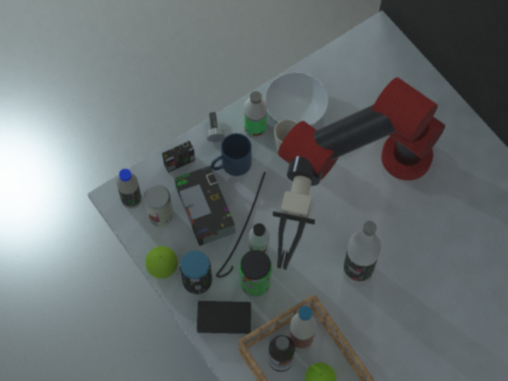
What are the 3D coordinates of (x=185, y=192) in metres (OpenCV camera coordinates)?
(-0.174, 0.005, 2.607)

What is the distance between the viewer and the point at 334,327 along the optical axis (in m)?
2.436

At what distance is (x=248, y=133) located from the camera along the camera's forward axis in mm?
2724

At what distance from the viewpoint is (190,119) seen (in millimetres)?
3529

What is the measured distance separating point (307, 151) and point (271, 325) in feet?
1.406

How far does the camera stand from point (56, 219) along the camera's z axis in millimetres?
3374

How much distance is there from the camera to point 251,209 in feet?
8.682

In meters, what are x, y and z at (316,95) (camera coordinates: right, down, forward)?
(0.168, -0.256, 2.768)

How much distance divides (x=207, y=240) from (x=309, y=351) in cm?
37.8

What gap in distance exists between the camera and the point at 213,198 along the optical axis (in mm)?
2601

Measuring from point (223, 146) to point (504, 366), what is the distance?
888 mm

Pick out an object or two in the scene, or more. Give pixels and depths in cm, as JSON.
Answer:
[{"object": "jar", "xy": [196, 272], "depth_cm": 245.0}]

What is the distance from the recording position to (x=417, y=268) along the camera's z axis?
8.486 feet

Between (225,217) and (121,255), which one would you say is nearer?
(225,217)

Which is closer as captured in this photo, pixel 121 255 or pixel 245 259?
pixel 245 259

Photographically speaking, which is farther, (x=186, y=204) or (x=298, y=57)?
(x=298, y=57)

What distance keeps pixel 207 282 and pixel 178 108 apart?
116.4 centimetres

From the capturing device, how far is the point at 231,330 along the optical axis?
2491 millimetres
